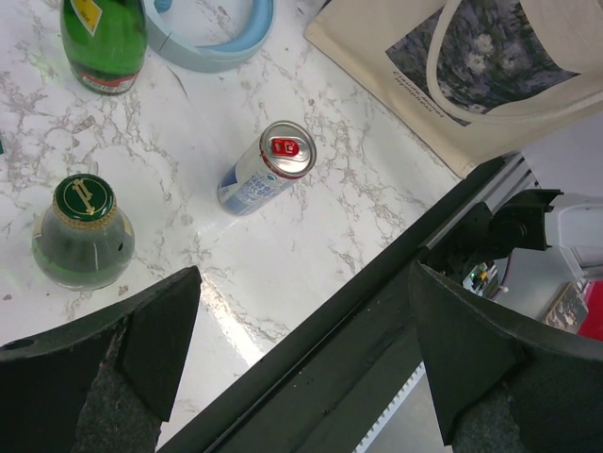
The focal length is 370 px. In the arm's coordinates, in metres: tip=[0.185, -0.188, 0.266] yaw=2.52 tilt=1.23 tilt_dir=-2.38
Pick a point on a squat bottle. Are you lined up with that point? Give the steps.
Squat bottle: at (83, 234)
Spot straight below the gripper: (181, 314)
Offset right in the image ≈ -0.085 m
Offset up in the image ≈ 0.029 m
Image right, in the arm's axes = (cos(yaw), sin(yaw)) = (cos(2.52), sin(2.52)) = (-0.813, 0.582)
Image up, in the arm's axes = (-sin(yaw), cos(yaw)) = (-0.582, -0.813)
Move = offset right × image right + offset up × image up = -0.085 × (-0.813, 0.582) + 0.029 × (-0.582, -0.813) = (0.052, -0.073) m
Target = tip + move = (0.185, -0.188) + (0.052, -0.073) = (0.237, -0.261) m
Distance to move = √(0.052² + (-0.073)²) = 0.090 m
Lined up (within 0.02 m)? 0.090 ≥ 0.02, so no
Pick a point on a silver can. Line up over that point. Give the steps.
Silver can: at (268, 168)
Spot straight below the gripper: (181, 314)
Offset right in the image ≈ 0.035 m
Offset up in the image ≈ 0.112 m
Image right, in the arm's axes = (cos(yaw), sin(yaw)) = (cos(2.52), sin(2.52)) = (-0.813, 0.582)
Image up, in the arm's axes = (-sin(yaw), cos(yaw)) = (-0.582, -0.813)
Move = offset right × image right + offset up × image up = 0.035 × (-0.813, 0.582) + 0.112 × (-0.582, -0.813) = (-0.094, -0.071) m
Target = tip + move = (0.185, -0.188) + (-0.094, -0.071) = (0.091, -0.259) m
Distance to move = √((-0.094)² + (-0.071)²) = 0.118 m
Lined up to begin with (within 0.02 m)? 0.118 ≥ 0.02, so no
